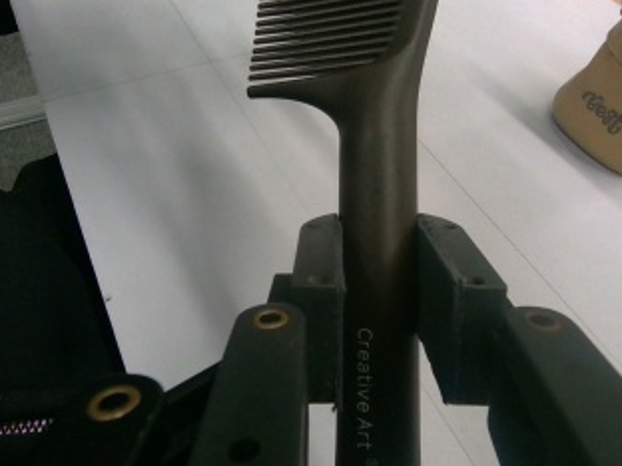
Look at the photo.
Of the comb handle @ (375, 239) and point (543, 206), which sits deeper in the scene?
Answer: Point (543, 206).
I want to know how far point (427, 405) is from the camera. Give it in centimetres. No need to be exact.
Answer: 19 centimetres.
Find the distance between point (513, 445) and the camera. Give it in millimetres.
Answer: 62 millimetres.
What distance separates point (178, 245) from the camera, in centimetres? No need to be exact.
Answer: 22 centimetres.
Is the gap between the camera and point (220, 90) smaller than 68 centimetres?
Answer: Yes.
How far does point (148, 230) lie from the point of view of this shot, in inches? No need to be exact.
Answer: 9 inches.
